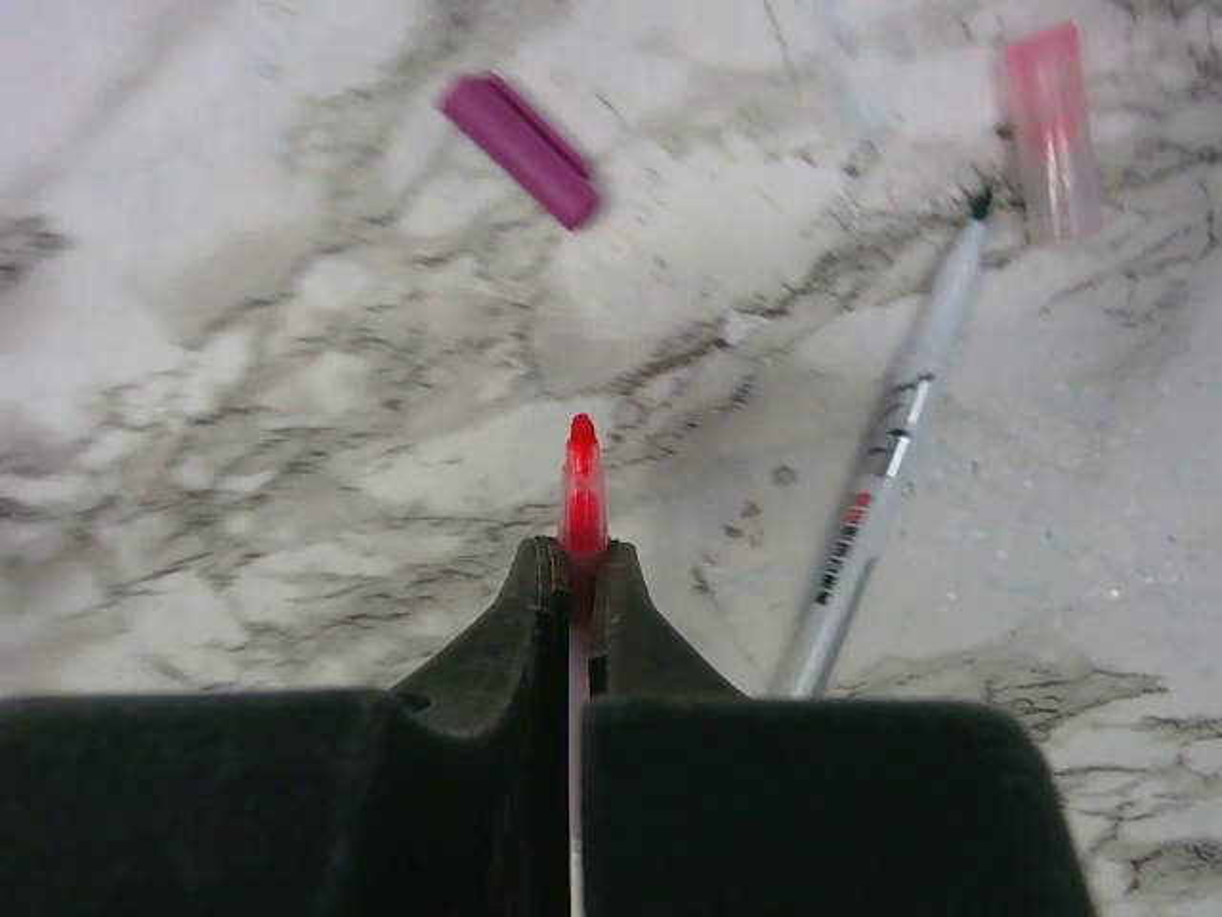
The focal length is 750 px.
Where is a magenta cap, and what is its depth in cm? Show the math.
Location: (482, 104)
Edges: (458, 79), (593, 214)
Span in pixels = √((593 - 458)² + (214 - 79)²) = 191 px
Actual span ≈ 4.2 cm
Depth = focal length × actual span / span in pixels = 750 × 4.2 / 191 = 16.5 cm
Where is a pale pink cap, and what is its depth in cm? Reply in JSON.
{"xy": [1045, 77], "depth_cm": 14.9}
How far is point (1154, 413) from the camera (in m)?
0.161
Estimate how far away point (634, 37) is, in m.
0.164
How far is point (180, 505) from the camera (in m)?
0.225
